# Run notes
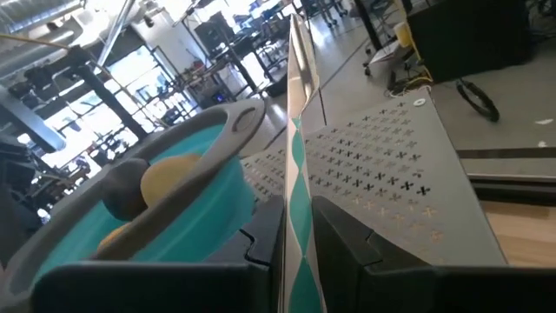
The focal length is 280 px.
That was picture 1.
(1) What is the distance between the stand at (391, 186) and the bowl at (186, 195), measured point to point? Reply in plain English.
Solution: roughly 0.12 metres
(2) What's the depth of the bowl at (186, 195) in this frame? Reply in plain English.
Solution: That's 0.15 metres.
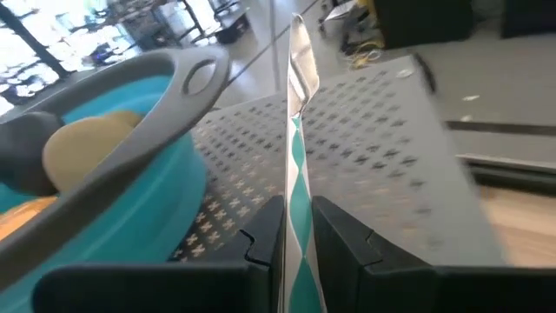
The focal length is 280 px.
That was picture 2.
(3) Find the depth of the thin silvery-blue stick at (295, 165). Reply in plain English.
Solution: Around 0.12 metres.
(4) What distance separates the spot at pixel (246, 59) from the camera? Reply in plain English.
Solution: 3.26 metres from the camera.
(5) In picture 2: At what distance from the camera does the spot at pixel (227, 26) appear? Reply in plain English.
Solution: About 3.86 metres from the camera.
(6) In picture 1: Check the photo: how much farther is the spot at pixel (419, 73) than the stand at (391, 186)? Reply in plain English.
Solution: The spot at pixel (419, 73) is 2.13 metres farther back.
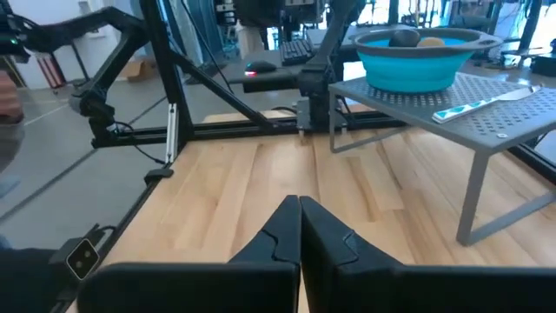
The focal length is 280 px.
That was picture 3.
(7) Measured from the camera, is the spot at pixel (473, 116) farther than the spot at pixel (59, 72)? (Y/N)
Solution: N
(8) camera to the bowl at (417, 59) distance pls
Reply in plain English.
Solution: It's roughly 0.40 metres from the lens.
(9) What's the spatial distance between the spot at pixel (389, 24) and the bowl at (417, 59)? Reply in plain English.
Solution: Close to 1.16 metres.
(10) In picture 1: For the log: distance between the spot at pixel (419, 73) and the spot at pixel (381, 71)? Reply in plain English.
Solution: Straight line: 0.57 metres.
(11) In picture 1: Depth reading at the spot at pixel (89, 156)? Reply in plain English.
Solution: 3.56 metres.
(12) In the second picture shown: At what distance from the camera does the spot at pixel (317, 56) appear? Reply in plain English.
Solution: Around 2.57 metres.
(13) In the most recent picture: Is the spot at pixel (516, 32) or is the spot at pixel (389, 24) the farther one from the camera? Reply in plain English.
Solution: The spot at pixel (516, 32) is the farther one.
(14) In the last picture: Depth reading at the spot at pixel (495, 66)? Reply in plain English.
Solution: Its depth is about 3.62 metres.
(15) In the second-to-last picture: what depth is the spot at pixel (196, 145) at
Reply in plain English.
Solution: Depth: 0.24 metres.
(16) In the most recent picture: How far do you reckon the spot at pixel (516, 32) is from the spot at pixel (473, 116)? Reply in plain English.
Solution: Looks like 4.50 metres.
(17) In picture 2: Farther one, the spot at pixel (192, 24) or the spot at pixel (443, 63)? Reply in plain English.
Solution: Looks like the spot at pixel (192, 24).
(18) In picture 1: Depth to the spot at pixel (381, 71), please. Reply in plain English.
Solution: Roughly 2.83 metres.
